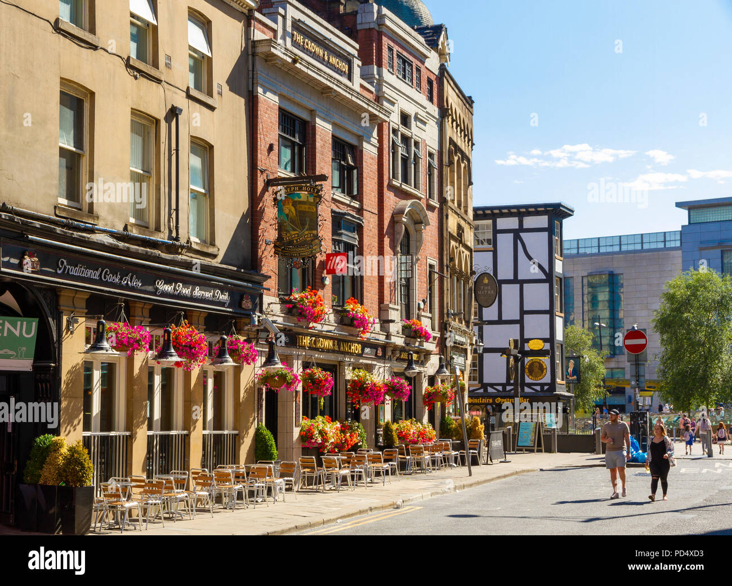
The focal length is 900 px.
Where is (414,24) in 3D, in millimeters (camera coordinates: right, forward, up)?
(2075, 38438, 11432)

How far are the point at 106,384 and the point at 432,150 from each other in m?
20.9

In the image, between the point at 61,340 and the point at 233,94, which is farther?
the point at 233,94

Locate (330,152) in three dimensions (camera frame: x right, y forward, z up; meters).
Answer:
(-1.02, 26.12, 4.07)

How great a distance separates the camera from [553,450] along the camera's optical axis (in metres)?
43.0

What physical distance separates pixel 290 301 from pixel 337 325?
3.06m

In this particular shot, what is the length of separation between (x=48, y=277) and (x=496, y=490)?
12597 millimetres

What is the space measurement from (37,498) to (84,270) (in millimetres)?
4011

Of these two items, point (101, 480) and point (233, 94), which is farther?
point (233, 94)

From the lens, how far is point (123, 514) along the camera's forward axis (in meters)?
16.5

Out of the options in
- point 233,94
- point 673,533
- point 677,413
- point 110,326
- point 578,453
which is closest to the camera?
point 673,533

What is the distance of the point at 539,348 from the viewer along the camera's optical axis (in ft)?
198

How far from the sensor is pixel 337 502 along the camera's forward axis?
62.9 feet

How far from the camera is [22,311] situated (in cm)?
1577

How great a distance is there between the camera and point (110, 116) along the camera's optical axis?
1747cm

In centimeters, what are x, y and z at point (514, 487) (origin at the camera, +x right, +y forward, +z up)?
(393, 2383, -512)

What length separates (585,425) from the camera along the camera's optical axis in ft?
249

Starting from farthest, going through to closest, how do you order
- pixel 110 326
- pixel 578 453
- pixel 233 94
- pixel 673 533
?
pixel 578 453
pixel 233 94
pixel 110 326
pixel 673 533

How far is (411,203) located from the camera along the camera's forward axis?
3138 centimetres

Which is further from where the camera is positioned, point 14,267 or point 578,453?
point 578,453

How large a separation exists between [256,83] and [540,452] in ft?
87.9

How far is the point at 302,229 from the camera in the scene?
73.6 feet

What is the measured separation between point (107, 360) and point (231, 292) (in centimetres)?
400
